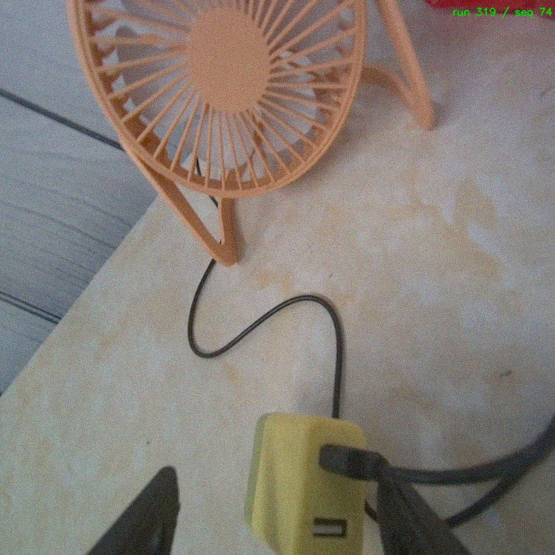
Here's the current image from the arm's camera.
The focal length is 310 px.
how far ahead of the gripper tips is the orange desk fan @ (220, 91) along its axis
9.7cm

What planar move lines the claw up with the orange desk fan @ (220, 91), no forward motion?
2.8cm left, then 9.9cm up

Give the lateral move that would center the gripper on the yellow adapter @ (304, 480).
0.6cm right

